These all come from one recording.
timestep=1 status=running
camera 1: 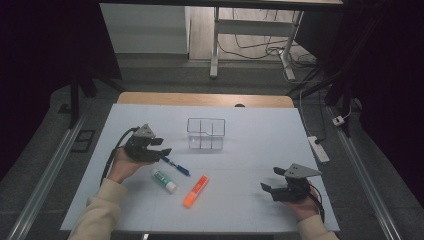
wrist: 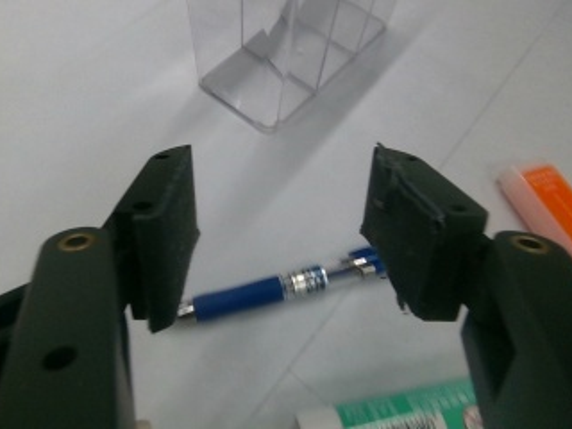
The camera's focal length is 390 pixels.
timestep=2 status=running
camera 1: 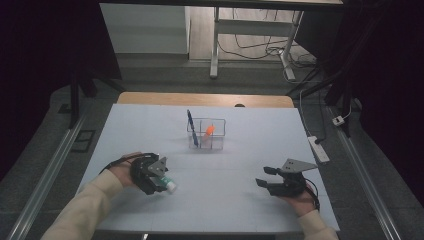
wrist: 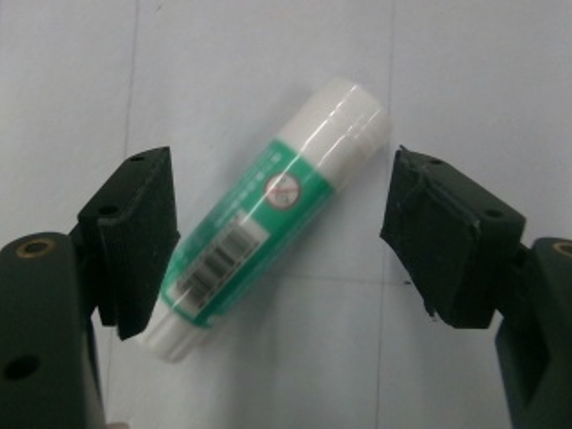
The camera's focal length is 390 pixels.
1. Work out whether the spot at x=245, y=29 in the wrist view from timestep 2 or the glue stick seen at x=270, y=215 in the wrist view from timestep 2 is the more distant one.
The spot at x=245, y=29 in the wrist view from timestep 2.
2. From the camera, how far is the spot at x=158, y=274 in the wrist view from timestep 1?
0.084 metres.
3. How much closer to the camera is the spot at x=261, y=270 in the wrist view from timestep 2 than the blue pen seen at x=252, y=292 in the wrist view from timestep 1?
0.050 metres.
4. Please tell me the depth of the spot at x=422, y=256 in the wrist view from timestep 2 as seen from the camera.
0.092 metres.
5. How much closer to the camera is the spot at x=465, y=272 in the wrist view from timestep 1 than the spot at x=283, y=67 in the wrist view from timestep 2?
0.046 metres.
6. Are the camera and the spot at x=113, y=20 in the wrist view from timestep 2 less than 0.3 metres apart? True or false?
True.
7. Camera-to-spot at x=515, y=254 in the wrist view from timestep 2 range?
0.077 metres.
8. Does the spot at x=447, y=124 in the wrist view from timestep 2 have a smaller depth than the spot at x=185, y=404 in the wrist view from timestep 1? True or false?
True.
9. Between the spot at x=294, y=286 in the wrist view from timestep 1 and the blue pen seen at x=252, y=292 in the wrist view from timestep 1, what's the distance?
0.018 metres.
